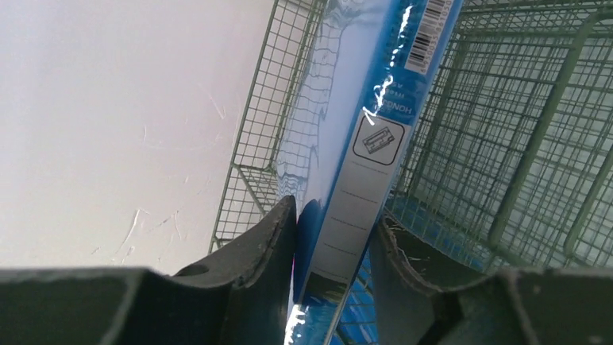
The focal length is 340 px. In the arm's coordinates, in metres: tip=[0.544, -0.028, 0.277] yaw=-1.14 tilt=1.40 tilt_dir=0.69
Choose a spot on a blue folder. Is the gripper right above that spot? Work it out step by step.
Blue folder: at (372, 131)
Going straight down, the gripper lands at: (600, 248)
Offset right in the picture ≈ 0.053 m, after correcting for the viewing angle (in raw pixels, the point is left of the landing spot)
Offset up in the picture ≈ 0.008 m
Picture right, in the arm's axes = (cos(yaw), sin(yaw)) = (cos(-1.14), sin(-1.14)) = (0.418, -0.909)
Picture up, in the arm's axes = (-sin(yaw), cos(yaw)) = (0.909, 0.418)
Move = offset right × picture right + offset up × picture up = 0.053 × (0.418, -0.909) + 0.008 × (0.909, 0.418) = (0.029, -0.045) m
Goal = tip + move = (0.544, -0.028) + (0.029, -0.045) = (0.573, -0.073) m
Distance to move = √(0.029² + (-0.045)²) = 0.054 m
Lined up (within 0.02 m)? 0.054 ≥ 0.02, so no
